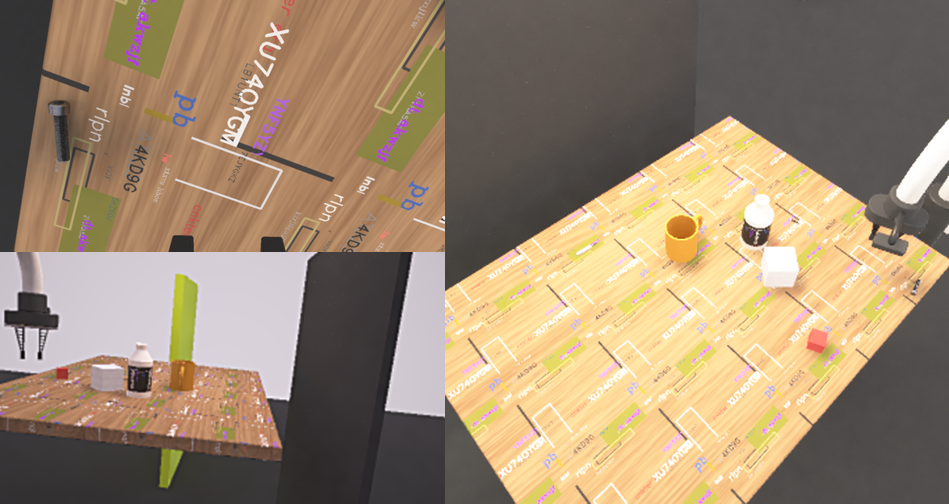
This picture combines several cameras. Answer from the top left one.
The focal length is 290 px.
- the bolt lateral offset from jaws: 0.110 meters to the left
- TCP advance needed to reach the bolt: 0.079 meters
